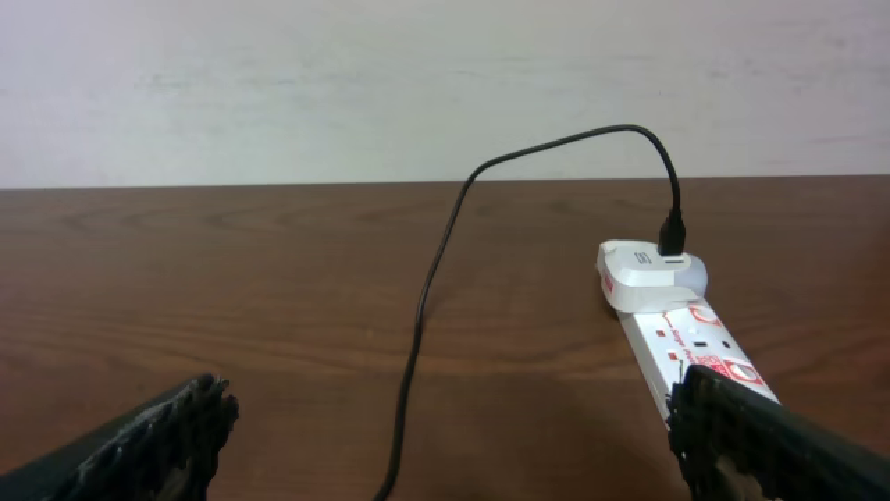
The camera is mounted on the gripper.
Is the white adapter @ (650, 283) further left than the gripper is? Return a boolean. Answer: false
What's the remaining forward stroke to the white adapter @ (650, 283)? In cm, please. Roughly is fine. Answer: about 21 cm
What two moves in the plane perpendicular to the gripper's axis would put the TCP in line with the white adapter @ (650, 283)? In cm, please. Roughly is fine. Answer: right: 15 cm / down: 9 cm
